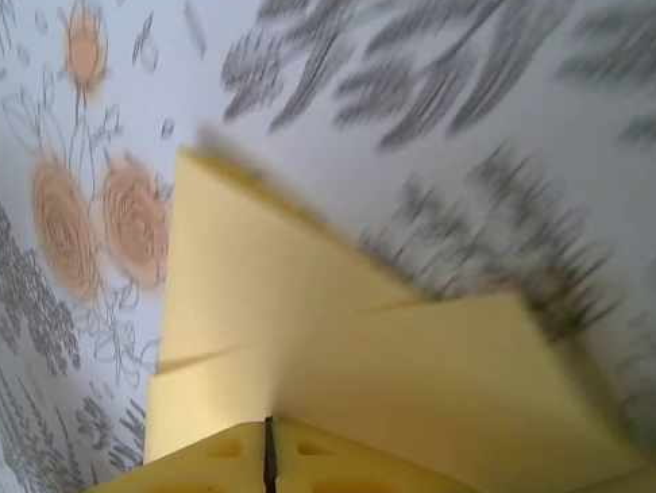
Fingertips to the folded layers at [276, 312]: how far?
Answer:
About 0.026 meters from the folded layers at [276, 312].
